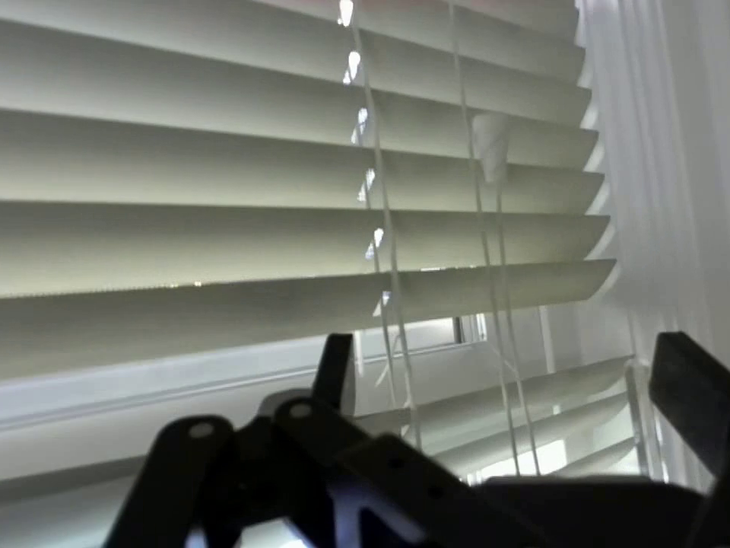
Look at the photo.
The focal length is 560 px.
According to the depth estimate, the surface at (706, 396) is 12.7cm from the camera.
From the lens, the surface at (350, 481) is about 9.0cm away.
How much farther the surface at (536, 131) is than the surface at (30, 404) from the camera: 8.3cm.
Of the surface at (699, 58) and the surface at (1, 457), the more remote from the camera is the surface at (699, 58).
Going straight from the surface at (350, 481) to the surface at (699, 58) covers 27.8cm.
